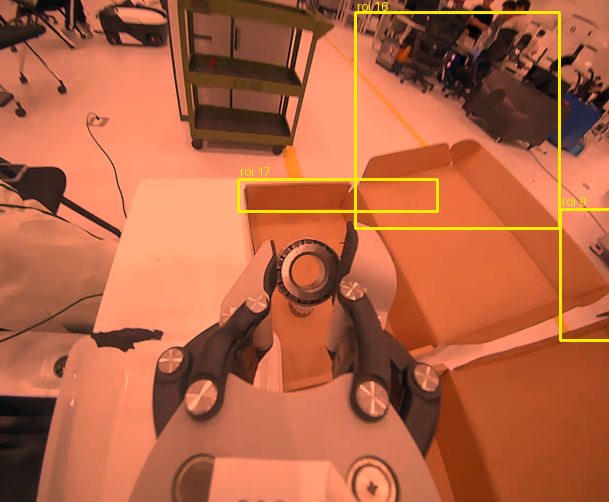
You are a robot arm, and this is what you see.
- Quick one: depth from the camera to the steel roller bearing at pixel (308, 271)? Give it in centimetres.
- About 39cm.
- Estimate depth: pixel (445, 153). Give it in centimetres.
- I'd estimate 43cm.
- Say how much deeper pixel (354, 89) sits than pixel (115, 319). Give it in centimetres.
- Estimated 219cm.
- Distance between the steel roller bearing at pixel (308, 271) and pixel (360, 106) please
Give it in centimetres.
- About 244cm apart.
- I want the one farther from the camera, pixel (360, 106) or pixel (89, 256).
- That would be pixel (360, 106).
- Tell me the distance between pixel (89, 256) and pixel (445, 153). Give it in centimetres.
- I'd say 75cm.
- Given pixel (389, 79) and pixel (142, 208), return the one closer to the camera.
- Pixel (142, 208), I think.
